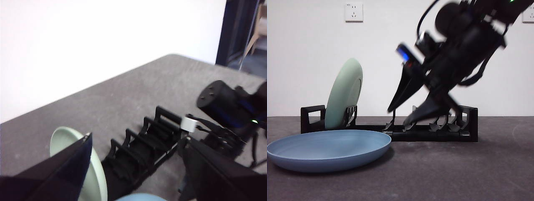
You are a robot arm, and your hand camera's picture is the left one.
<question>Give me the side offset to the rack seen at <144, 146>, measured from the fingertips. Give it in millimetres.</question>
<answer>About 19 mm to the right, I think.</answer>
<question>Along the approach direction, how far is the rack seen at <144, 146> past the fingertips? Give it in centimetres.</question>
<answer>31.2 cm ahead.</answer>
